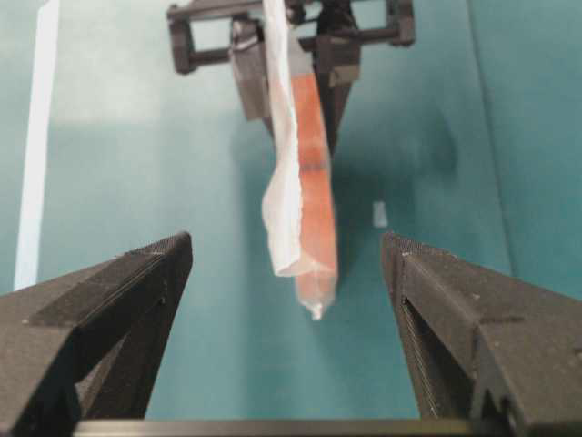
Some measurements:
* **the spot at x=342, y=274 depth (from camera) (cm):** 41.1
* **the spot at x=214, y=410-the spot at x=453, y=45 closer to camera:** spot at x=214, y=410
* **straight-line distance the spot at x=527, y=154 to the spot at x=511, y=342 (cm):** 38.2
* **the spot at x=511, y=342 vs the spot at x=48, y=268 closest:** spot at x=511, y=342
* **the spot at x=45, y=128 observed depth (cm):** 45.9
